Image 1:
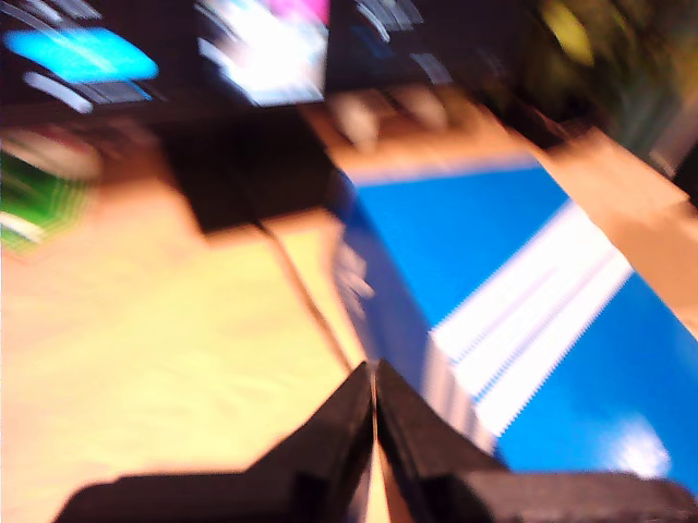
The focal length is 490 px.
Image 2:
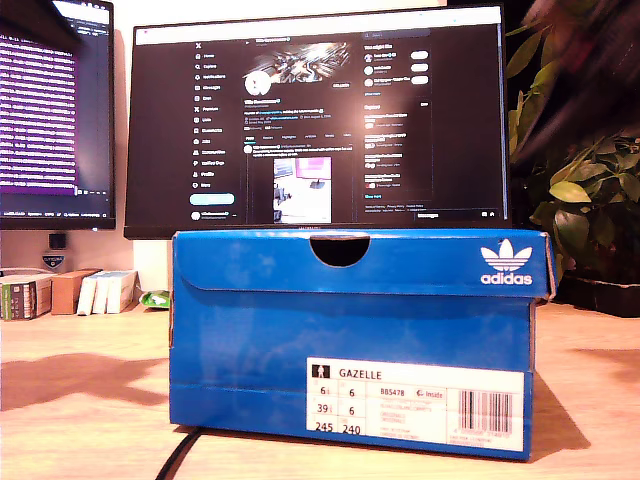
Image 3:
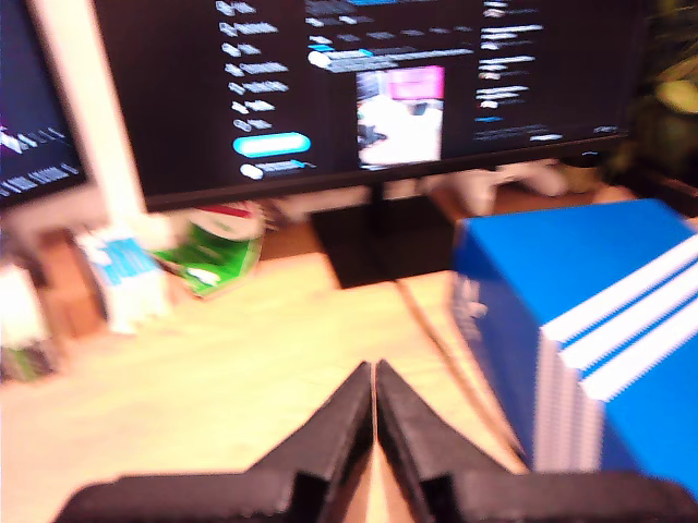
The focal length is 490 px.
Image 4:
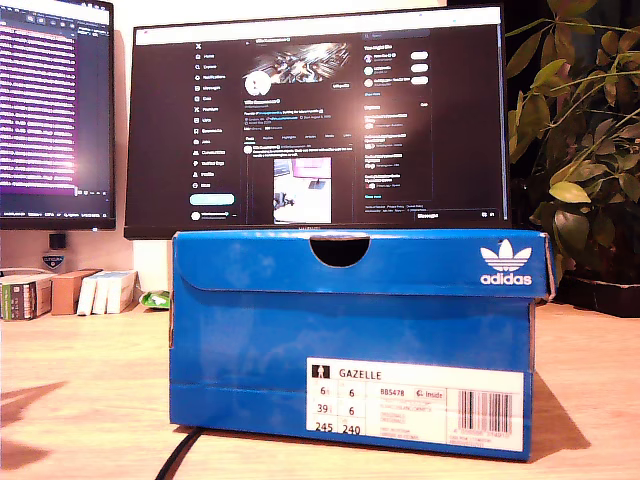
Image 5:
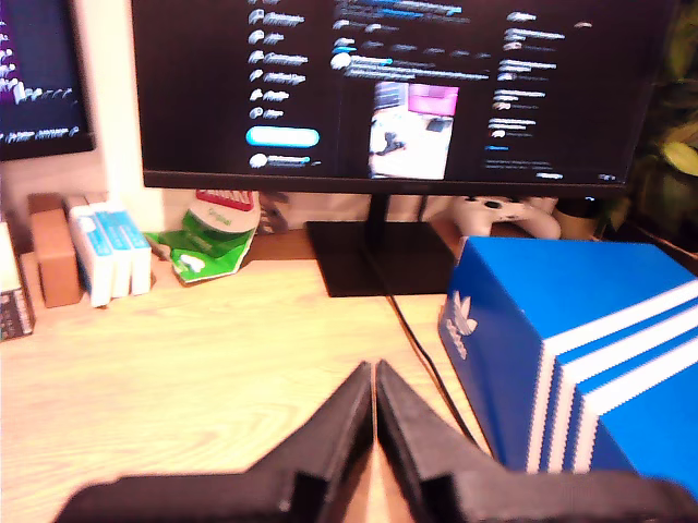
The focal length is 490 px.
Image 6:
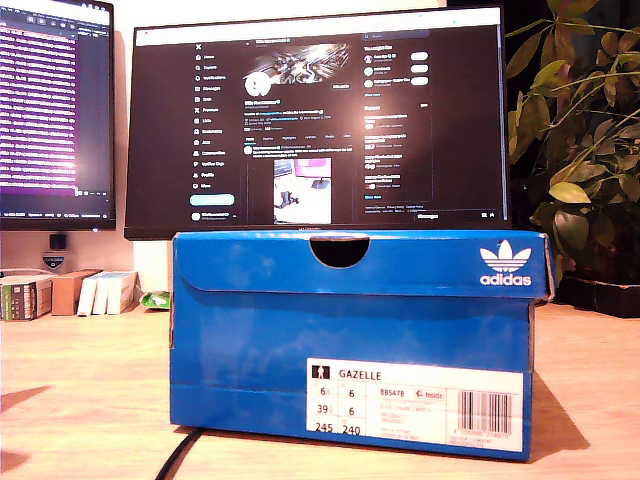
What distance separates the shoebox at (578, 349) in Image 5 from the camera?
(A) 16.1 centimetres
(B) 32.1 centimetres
(B)
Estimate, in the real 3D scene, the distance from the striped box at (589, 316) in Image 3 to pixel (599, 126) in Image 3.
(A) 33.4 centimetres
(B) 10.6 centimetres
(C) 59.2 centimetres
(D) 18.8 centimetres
(A)
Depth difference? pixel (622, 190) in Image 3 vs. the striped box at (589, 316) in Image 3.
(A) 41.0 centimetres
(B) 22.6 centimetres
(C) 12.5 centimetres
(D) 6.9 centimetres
(A)
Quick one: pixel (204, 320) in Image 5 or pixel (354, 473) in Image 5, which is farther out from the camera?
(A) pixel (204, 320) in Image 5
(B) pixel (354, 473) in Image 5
(A)
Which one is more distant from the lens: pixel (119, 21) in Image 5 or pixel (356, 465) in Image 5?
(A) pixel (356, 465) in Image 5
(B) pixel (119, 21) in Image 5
(B)
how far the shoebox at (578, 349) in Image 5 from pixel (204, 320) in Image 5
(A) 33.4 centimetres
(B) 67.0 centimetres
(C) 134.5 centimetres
(A)
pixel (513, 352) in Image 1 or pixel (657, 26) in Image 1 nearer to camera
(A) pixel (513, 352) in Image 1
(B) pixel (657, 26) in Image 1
(A)
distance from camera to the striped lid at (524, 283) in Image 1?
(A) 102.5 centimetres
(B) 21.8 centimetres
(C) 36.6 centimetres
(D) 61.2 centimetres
(C)
